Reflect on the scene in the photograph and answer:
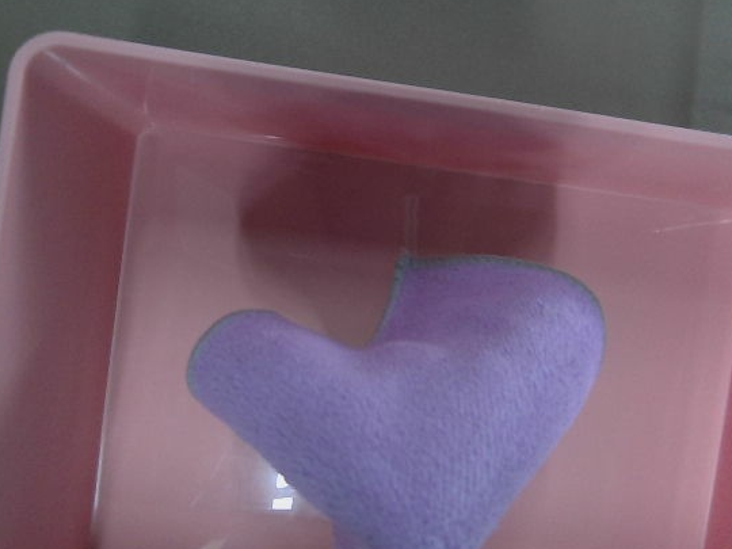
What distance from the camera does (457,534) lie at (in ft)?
0.540

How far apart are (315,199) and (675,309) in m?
0.187

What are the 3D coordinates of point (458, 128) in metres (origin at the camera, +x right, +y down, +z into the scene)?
(0.033, -0.052, 0.223)

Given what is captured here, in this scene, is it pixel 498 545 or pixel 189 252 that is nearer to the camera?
pixel 189 252

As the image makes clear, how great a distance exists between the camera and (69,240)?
0.758 feet

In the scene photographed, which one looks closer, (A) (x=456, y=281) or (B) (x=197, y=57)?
(B) (x=197, y=57)

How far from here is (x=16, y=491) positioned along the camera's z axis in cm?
21.7

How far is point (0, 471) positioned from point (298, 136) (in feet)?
0.560

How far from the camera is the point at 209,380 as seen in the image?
0.614 ft

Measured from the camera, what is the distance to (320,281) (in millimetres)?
297

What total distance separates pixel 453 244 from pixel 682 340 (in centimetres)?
12.7

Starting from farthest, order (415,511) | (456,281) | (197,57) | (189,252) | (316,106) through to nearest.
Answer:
(189,252), (456,281), (316,106), (197,57), (415,511)

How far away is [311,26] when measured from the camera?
0.289 m

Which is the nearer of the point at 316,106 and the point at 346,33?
the point at 316,106

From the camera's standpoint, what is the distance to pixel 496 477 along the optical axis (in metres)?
0.175

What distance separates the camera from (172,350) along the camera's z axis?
29.3 centimetres

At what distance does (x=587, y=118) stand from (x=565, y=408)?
3.62 inches

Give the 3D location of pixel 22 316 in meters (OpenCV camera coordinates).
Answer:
(-0.112, 0.014, 0.204)

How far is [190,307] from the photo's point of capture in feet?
0.959

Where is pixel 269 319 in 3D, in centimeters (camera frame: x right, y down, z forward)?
(-3.0, 1.4, 19.7)

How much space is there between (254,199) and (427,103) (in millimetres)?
119

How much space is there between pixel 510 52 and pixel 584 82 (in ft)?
0.129

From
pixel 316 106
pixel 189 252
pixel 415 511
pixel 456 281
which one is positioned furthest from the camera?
pixel 189 252
